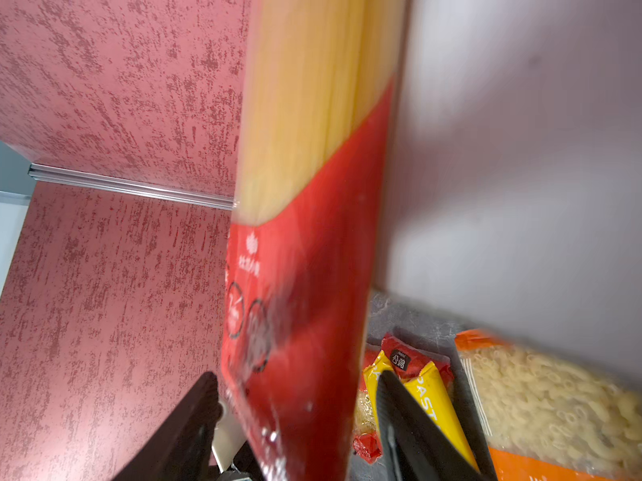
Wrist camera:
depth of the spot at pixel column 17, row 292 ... 0.65 m
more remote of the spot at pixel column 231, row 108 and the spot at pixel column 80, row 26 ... The spot at pixel column 231, row 108
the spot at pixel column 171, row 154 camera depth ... 0.62 m
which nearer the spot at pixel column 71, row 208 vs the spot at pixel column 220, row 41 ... The spot at pixel column 220, row 41
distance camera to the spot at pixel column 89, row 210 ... 0.75 m
